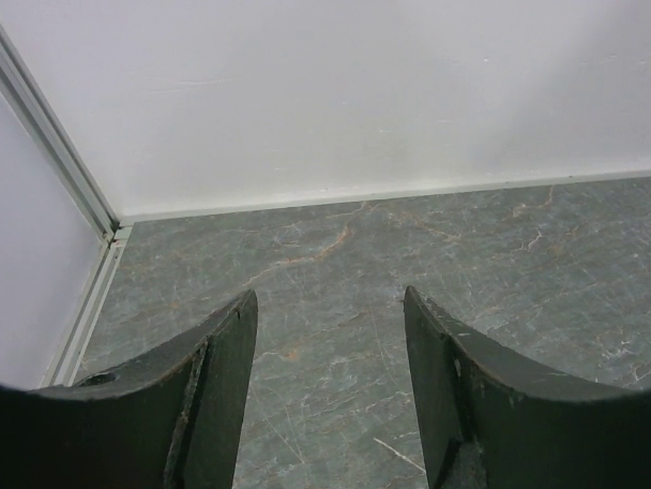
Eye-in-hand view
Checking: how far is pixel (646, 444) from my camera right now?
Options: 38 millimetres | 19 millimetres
38 millimetres
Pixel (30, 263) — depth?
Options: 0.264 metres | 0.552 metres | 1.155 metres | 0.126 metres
0.552 metres
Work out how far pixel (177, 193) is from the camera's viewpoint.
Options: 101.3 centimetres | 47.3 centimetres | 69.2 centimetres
69.2 centimetres
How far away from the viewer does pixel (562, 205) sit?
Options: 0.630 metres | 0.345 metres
0.630 metres
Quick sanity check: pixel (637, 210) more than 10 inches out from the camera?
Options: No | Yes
Yes
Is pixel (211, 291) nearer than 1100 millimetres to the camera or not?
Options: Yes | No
Yes
